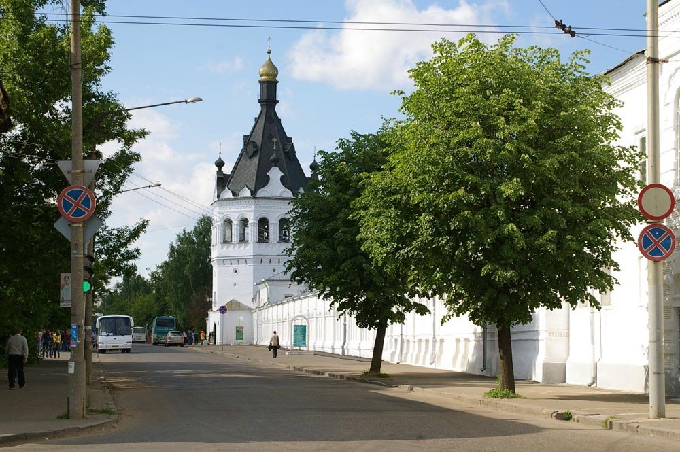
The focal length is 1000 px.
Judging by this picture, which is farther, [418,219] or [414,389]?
[414,389]

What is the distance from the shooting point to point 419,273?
23.5m

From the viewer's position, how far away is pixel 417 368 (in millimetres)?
41438

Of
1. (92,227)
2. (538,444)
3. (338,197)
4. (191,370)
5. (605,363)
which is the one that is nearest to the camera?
(538,444)

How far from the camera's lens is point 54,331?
60875mm

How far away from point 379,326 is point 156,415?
16.0m

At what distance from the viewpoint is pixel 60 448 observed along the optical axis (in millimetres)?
13648

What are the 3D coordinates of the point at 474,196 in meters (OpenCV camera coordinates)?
(2.95, -0.64, 21.83)

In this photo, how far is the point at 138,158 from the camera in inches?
1313

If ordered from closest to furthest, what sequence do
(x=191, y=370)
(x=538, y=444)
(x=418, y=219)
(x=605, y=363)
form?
(x=538, y=444) < (x=418, y=219) < (x=605, y=363) < (x=191, y=370)

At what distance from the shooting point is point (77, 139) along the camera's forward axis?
18156mm

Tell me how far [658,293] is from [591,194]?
4343mm

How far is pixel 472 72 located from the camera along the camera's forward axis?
2236 centimetres

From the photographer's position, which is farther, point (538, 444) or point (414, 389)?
point (414, 389)

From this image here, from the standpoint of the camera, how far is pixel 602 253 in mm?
21938

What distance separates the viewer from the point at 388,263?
2428 centimetres

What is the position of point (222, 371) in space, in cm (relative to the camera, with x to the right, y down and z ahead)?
(-465, 577, 3966)

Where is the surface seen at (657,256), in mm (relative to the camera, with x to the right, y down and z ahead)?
(5642, 543, 17750)

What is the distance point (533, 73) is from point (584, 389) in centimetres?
893

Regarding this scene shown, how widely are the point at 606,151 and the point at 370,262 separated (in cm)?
1312

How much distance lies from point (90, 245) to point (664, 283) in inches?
582

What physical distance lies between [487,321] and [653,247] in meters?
6.62

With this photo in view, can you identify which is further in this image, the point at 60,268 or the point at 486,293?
the point at 60,268
